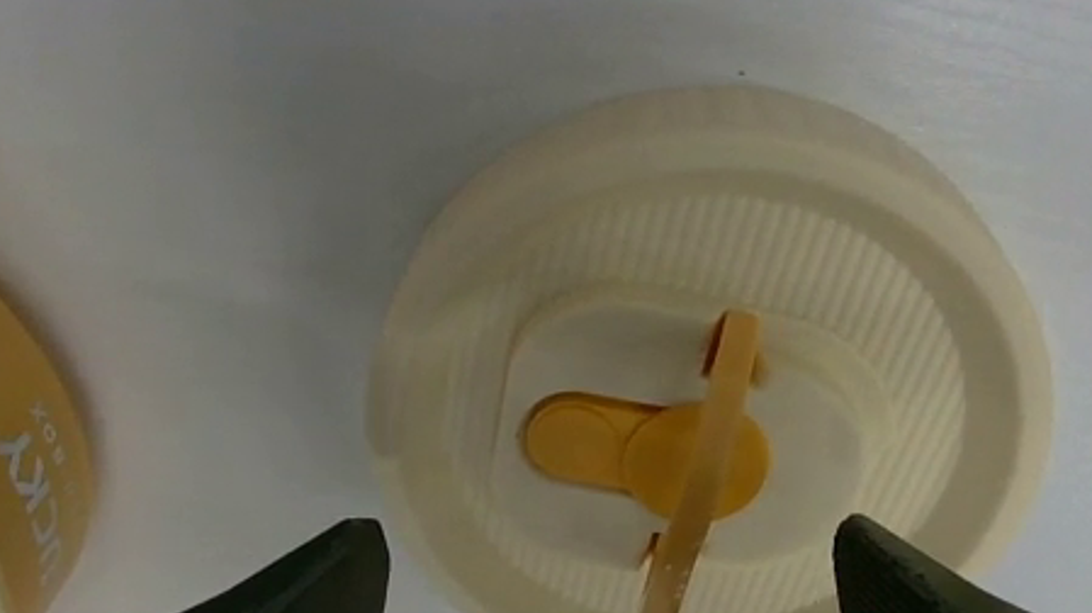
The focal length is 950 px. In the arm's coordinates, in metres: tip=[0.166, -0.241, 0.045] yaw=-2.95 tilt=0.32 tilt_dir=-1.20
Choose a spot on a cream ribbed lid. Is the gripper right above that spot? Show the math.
Cream ribbed lid: pixel (587, 263)
Spot straight below the gripper: (608, 478)
Error right in the picture ~ -0.004 m
Error up in the picture ~ 0.038 m
Picture right, in the arm's axes = (cos(yaw), sin(yaw)) = (cos(-2.95), sin(-2.95)) = (-0.982, -0.190)
Picture up, in the arm's axes = (-sin(yaw), cos(yaw)) = (0.190, -0.982)
Move = error right * picture right + error up * picture up = -0.004 * (-0.982, -0.190) + 0.038 * (0.190, -0.982) = (0.011, -0.037) m
Target = tip + move = (0.166, -0.241) + (0.011, -0.037) = (0.177, -0.278) m
Distance to move = sqrt(0.011**2 + (-0.037)**2) = 0.039 m
Lined up (within 0.02 m)? 0.039 >= 0.02, so no
